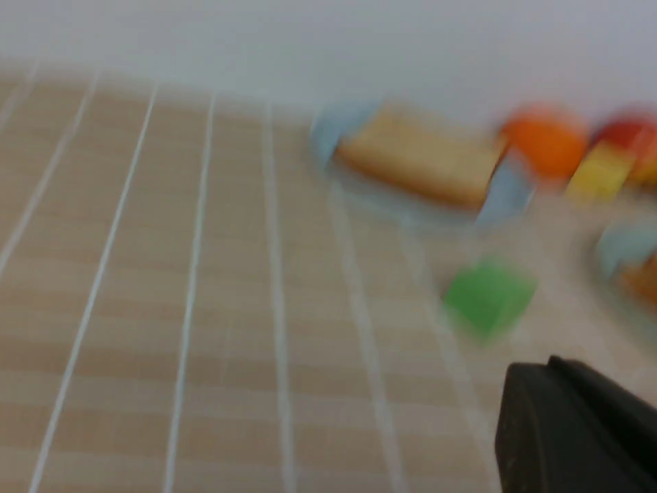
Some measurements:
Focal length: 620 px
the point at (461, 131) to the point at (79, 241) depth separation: 22 centimeters
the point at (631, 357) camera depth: 41 centimeters
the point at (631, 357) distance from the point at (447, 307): 13 centimeters
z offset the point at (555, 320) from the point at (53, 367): 14 centimeters
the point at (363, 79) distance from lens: 56 centimeters
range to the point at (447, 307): 39 centimeters
